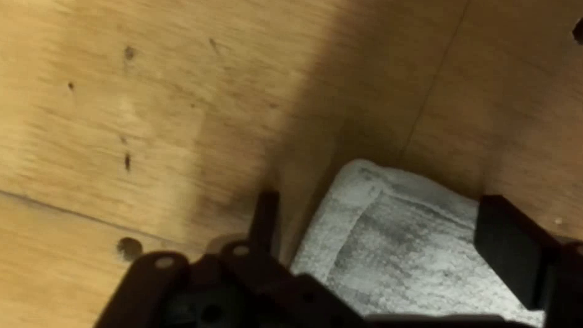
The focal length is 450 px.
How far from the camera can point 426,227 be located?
153 millimetres

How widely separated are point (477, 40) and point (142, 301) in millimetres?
118

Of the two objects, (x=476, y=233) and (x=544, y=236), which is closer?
(x=544, y=236)

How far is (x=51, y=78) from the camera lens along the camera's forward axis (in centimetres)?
13.9

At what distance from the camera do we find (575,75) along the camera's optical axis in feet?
0.464

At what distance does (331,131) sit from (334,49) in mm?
26

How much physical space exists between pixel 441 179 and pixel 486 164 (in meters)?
0.015

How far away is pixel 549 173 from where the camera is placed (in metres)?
0.152

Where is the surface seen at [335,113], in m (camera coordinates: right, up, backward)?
(0.014, 0.016, -0.144)

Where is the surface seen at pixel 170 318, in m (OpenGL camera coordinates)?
(-0.027, -0.035, -0.104)

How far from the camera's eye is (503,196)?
0.155m

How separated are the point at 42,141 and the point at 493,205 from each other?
0.486 feet

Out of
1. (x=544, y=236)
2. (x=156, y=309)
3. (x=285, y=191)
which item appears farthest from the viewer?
(x=285, y=191)

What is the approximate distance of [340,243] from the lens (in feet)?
0.507

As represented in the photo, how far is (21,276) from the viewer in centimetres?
16.1

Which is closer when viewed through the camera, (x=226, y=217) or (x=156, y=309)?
(x=156, y=309)

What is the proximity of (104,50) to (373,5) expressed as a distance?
0.082m

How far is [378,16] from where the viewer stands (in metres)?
0.135

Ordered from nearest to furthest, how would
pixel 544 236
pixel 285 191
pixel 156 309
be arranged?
pixel 156 309
pixel 544 236
pixel 285 191

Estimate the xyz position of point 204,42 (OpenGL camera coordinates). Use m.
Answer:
(-0.026, 0.037, -0.136)

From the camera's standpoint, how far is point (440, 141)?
147 millimetres

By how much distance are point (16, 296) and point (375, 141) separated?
13.7 cm

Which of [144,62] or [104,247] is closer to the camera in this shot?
[144,62]
